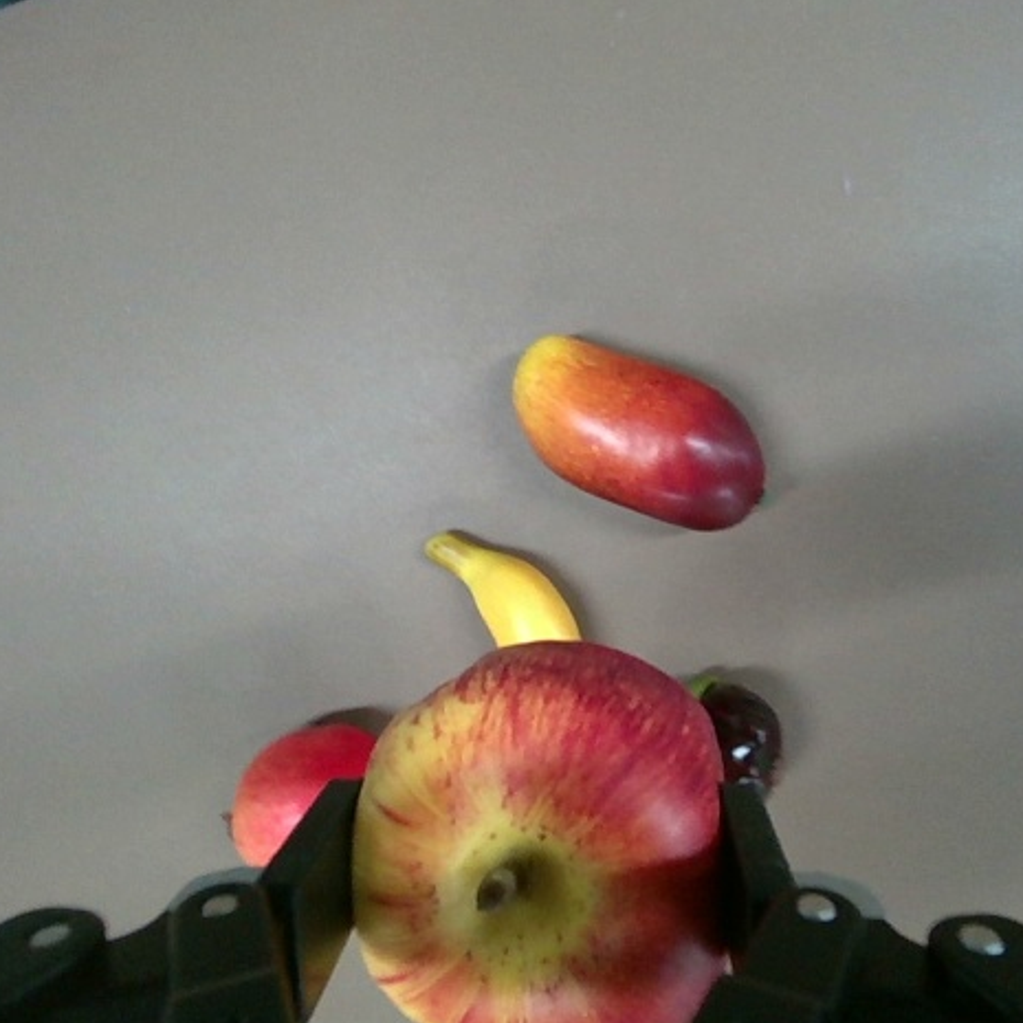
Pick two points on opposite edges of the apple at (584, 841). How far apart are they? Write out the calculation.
Real span ≈ 6.0 cm
Endpoints: (355, 841), (718, 841)
Apparent span = 718 − 355 = 363 px
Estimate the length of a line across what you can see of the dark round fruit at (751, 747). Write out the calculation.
Real span ≈ 4.9 cm
Endpoints: (731, 684), (765, 789)
Apparent span = √((765 − 731)² + (789 − 684)²) = 110 px
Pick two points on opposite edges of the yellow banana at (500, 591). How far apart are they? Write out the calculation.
Real span ≈ 3.3 cm
Endpoints: (478, 609), (533, 566)
Apparent span = √((533 − 478)² + (609 − 566)²) = 70 px
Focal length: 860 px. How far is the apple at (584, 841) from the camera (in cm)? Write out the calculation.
Distance = focal length × real span ÷ apparent span = 860 × 6.0 ÷ 363 = 14.2 cm
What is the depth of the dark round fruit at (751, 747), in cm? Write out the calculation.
Distance = focal length × real span ÷ apparent span = 860 × 4.9 ÷ 110 = 38.3 cm
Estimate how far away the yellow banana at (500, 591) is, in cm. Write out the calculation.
Distance = focal length × real span ÷ apparent span = 860 × 3.3 ÷ 70 = 40.5 cm
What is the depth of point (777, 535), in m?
0.416
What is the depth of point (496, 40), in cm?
38.9
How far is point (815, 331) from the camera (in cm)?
40.0
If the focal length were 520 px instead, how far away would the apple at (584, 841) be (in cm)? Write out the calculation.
Distance = focal length × real span ÷ apparent span = 520 × 6.0 ÷ 363 = 8.6 cm
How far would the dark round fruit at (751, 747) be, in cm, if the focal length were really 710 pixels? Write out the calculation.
Distance = focal length × real span ÷ apparent span = 710 × 4.9 ÷ 110 = 31.6 cm
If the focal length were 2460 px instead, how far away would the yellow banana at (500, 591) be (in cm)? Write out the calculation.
Distance = focal length × real span ÷ apparent span = 2460 × 3.3 ÷ 70 = 116.0 cm
